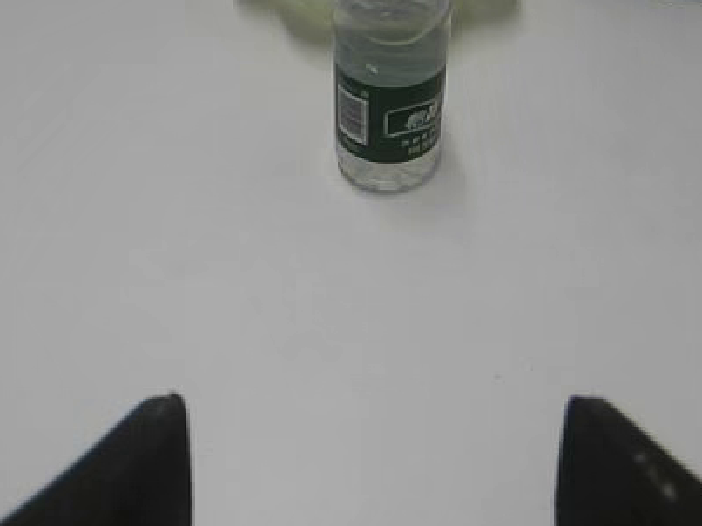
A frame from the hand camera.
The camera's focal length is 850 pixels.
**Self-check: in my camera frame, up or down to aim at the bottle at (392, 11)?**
Up.

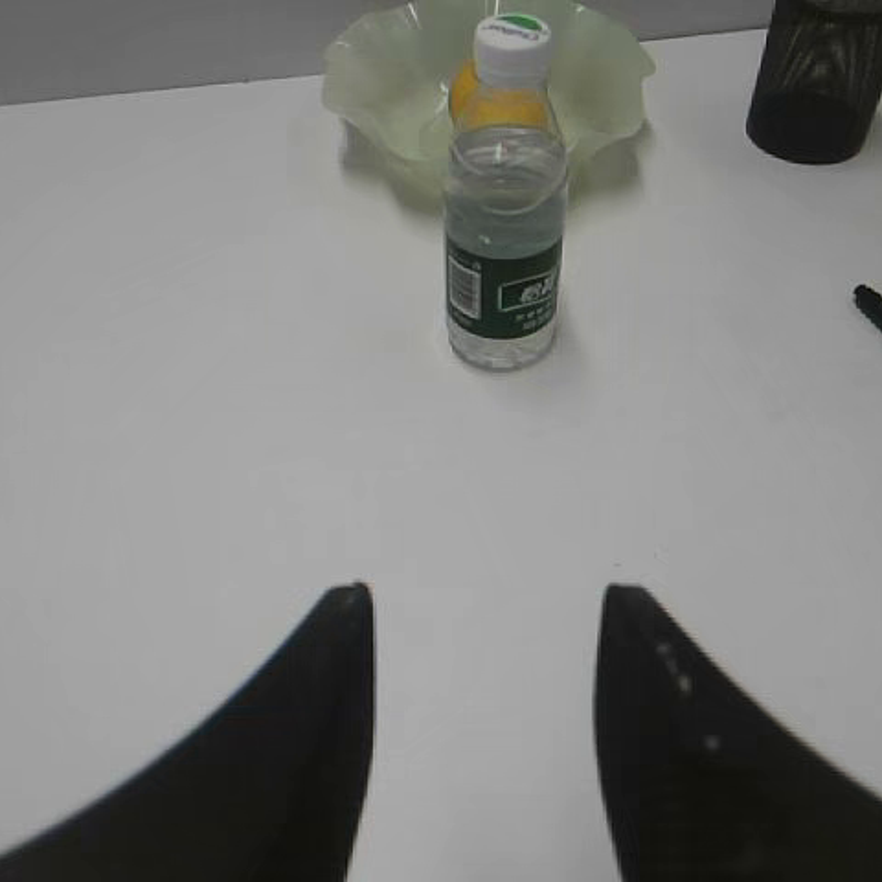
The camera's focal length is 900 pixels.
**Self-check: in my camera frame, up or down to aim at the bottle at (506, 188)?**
Up.

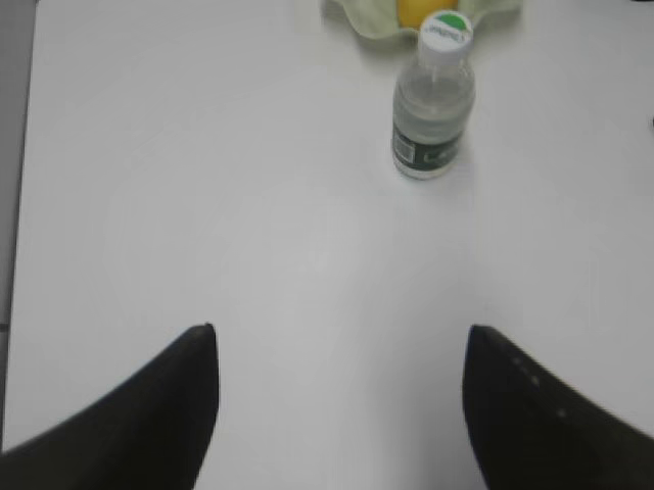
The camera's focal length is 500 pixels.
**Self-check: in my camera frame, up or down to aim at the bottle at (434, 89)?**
Up.

